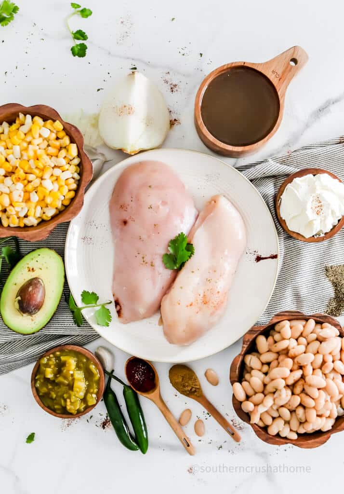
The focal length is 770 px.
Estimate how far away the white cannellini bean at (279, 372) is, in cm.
78.7
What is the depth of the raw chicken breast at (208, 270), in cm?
82.0
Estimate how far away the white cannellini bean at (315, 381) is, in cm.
77.6
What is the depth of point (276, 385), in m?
0.787
